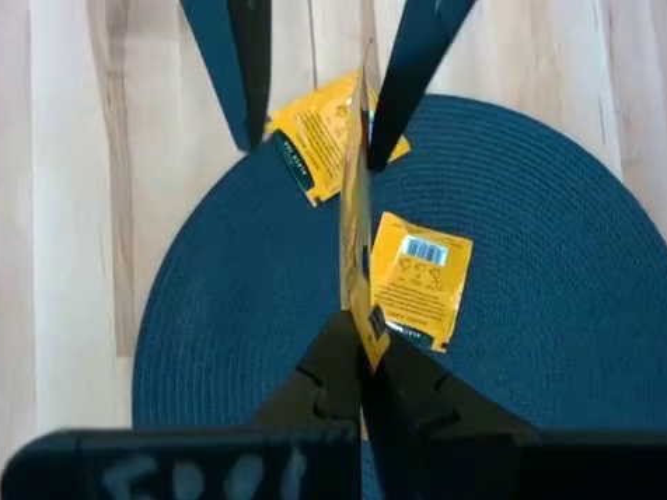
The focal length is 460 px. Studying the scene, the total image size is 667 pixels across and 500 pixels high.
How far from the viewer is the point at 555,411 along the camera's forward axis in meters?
0.303

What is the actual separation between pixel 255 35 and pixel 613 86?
330mm

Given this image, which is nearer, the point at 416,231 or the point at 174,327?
the point at 174,327

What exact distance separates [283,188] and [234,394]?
0.129 m

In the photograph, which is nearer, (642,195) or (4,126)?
(4,126)

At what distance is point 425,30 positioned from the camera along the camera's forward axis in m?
0.091

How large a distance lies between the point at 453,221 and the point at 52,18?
0.283 m

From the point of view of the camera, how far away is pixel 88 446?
35mm

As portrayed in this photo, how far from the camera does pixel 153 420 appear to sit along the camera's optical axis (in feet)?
0.846

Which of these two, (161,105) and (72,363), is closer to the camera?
(72,363)

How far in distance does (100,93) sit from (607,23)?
14.37 inches

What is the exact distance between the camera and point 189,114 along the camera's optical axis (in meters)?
0.283

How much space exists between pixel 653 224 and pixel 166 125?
345 mm

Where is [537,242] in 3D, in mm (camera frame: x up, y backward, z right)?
(5, -314, 139)

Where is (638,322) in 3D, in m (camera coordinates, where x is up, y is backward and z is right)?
(-0.051, -0.321, 0.214)

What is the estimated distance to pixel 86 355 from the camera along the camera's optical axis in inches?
10.12

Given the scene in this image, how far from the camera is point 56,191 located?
264 mm

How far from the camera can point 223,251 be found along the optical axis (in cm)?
27.6

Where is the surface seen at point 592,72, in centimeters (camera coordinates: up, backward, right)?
(13.1, -33.9, 19.1)

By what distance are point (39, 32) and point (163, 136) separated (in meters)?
0.098

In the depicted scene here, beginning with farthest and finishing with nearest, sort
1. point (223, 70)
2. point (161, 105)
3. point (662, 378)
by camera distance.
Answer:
point (662, 378)
point (161, 105)
point (223, 70)

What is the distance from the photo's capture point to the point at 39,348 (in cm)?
25.3

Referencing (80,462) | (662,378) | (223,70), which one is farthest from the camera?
(662,378)
